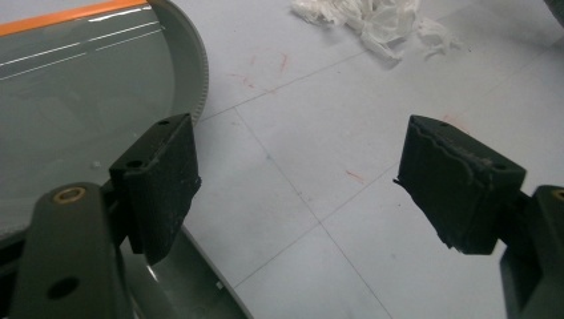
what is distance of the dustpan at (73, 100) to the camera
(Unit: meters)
about 0.166 m
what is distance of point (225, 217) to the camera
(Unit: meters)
about 0.155 m
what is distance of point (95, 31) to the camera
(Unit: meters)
about 0.193 m
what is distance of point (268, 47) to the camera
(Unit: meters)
about 0.225 m
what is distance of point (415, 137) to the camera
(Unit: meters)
about 0.096 m
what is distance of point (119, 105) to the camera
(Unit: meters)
about 0.171 m
